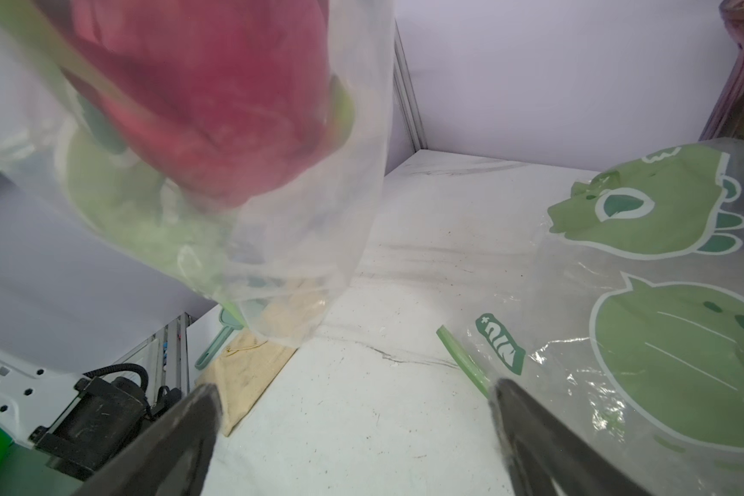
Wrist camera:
Question: Does the bag at <569, 409> appear on the left or right relative to the tool tip?
Answer: right

Question: Does the TCP fall short of the bag at <569, 409> after 3.1 cm along its heading? Write 1 for yes and 0 for no.
Answer: 1

Question: Gripper vs the bag at <569, 409> in the camera picture: move up or move down to point straight at it?
Answer: down

